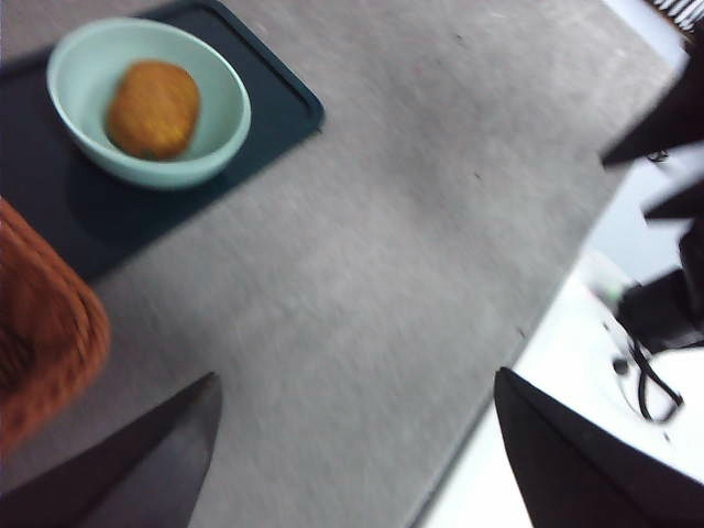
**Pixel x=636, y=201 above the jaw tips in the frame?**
Yes

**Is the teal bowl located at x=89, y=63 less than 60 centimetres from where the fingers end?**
Yes

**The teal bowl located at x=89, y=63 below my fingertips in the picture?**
No

